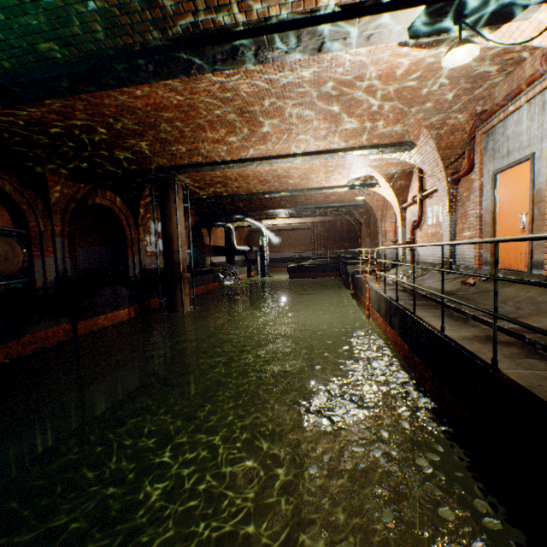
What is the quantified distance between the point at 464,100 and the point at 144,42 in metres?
6.89

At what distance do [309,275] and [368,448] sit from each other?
19.1 meters

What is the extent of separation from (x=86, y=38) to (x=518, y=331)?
728cm

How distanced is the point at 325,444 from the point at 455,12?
10.5 metres

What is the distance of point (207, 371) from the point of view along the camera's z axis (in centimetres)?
1505

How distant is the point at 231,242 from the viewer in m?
24.3

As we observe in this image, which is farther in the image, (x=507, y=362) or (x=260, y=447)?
(x=260, y=447)

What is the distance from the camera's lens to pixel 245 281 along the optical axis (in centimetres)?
2909

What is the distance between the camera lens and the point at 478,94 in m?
6.29

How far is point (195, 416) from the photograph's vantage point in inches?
438

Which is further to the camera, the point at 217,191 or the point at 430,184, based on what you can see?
the point at 217,191

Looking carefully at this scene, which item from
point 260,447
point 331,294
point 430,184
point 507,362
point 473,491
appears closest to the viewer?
point 507,362

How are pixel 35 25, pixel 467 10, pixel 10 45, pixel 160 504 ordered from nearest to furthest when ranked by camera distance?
pixel 467 10
pixel 35 25
pixel 10 45
pixel 160 504

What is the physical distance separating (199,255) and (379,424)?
2013 centimetres

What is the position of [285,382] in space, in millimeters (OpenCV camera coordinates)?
(590, 5572, 13984)

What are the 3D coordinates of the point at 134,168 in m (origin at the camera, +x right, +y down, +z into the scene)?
(-4.89, -3.69, 9.63)

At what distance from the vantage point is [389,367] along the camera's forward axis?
7363mm

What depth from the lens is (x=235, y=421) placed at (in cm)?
1073

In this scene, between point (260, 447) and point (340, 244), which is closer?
point (260, 447)

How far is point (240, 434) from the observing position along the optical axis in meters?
9.88

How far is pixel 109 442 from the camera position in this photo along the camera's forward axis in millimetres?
9125

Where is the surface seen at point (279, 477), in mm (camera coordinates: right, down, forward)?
(163, 5986, 8031)

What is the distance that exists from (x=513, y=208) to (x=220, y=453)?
34.7 feet
